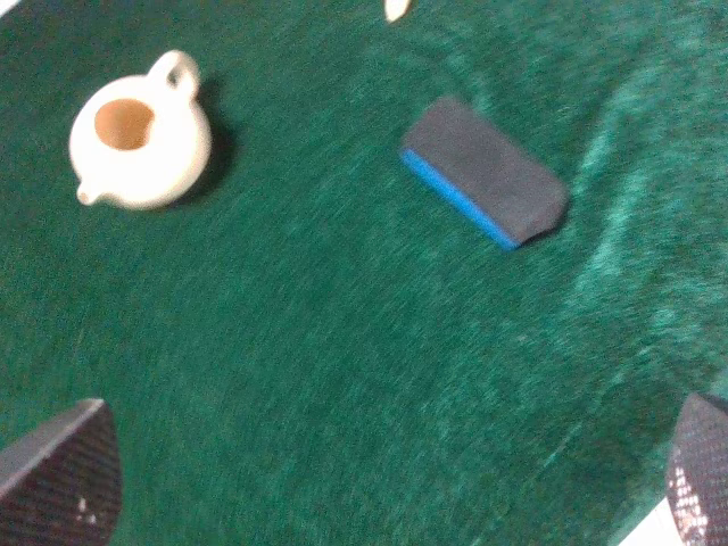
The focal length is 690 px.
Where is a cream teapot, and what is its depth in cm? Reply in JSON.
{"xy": [140, 138], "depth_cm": 49.8}
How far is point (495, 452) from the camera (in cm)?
44.7
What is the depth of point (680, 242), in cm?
47.7
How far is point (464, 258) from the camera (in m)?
0.484
